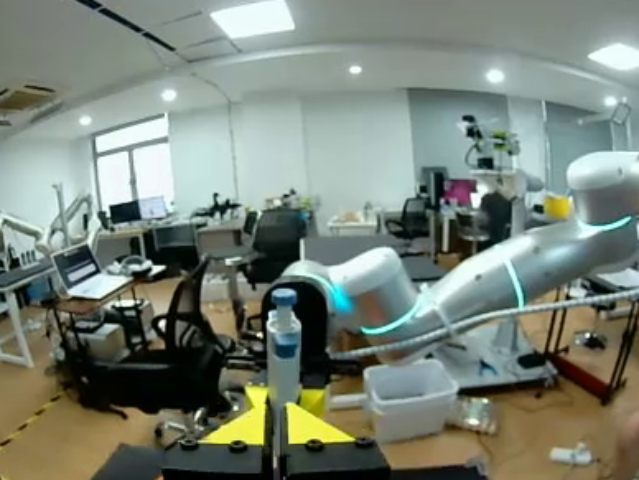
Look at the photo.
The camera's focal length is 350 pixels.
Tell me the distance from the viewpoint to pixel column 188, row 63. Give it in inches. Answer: 126.4 inches
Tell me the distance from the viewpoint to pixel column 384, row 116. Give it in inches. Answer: 190.4 inches
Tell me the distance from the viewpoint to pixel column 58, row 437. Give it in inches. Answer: 51.9 inches
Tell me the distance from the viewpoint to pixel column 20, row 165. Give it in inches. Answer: 143.7 inches
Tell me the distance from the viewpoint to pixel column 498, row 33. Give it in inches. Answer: 104.8 inches
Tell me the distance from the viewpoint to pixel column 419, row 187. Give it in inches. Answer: 196.0 inches
